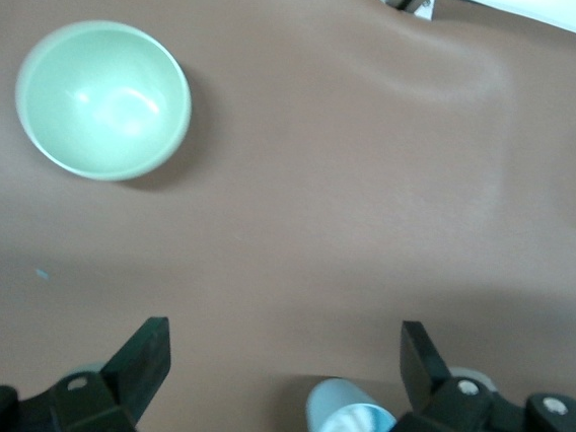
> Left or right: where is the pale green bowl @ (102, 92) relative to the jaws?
Left
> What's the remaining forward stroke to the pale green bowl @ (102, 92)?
0.219 metres
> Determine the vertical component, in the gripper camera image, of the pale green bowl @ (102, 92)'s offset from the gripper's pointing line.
Up: 0.139 metres
